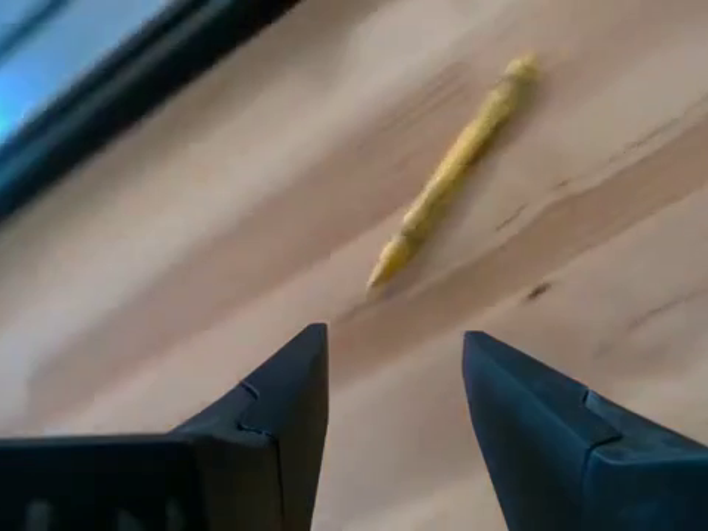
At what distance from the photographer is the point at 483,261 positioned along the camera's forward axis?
0.16 meters

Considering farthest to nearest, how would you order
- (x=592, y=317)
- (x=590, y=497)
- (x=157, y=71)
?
(x=157, y=71) → (x=592, y=317) → (x=590, y=497)

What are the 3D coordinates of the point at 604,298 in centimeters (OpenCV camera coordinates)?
(7.7, 1.0, 14.5)

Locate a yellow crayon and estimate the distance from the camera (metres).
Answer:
(455, 167), 0.163 metres

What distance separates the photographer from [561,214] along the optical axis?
152 mm

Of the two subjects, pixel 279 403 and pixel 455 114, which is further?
pixel 455 114

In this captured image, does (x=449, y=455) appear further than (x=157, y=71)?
No

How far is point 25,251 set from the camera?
0.739 feet

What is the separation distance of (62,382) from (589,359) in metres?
0.21

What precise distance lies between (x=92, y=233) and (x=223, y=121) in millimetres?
79

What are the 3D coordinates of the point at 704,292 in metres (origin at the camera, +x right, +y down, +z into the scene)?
(0.103, 0.008, 0.137)

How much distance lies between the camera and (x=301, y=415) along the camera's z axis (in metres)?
0.07

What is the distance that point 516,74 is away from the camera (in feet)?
0.53

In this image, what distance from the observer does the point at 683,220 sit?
0.462 ft

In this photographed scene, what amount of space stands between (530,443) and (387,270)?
9.9 centimetres

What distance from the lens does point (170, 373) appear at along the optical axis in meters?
0.19

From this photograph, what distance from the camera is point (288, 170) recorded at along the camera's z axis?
18.6cm

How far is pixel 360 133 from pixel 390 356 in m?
0.08
